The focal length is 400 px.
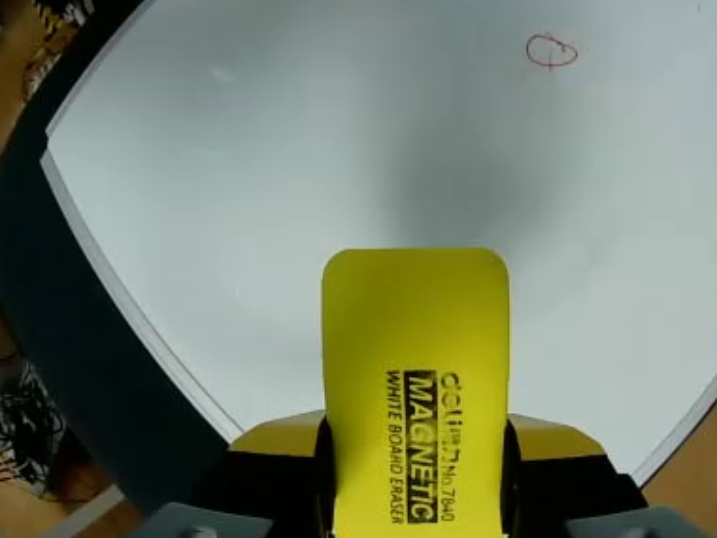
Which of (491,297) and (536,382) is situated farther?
(536,382)

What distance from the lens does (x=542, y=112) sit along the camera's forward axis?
222 millimetres

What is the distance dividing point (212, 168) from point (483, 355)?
231 millimetres

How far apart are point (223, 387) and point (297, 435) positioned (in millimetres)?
191

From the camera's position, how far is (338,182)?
24.5cm

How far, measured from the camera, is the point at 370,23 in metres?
0.239

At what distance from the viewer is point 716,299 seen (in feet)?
0.662

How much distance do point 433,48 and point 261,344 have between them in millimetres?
227

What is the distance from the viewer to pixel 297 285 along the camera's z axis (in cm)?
25.1

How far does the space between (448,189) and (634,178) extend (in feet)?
0.424

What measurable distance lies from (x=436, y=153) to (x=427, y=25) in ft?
0.313

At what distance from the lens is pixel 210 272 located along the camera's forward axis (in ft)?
0.856

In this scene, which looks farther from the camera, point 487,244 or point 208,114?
point 208,114

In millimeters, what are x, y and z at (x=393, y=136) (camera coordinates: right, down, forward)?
(21, -82, 238)

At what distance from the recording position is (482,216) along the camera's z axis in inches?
9.07

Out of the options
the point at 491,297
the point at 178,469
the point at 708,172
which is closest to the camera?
the point at 491,297

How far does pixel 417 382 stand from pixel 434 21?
0.242 metres

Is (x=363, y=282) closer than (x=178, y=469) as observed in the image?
Yes

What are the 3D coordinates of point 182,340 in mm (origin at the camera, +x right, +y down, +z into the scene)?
(-129, 52, 267)

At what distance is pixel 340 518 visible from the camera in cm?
9.4

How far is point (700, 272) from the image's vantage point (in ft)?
0.669

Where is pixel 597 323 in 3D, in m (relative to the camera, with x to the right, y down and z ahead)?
(0.150, 0.037, 0.219)

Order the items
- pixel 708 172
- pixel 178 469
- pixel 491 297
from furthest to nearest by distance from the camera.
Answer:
pixel 178 469 > pixel 708 172 > pixel 491 297
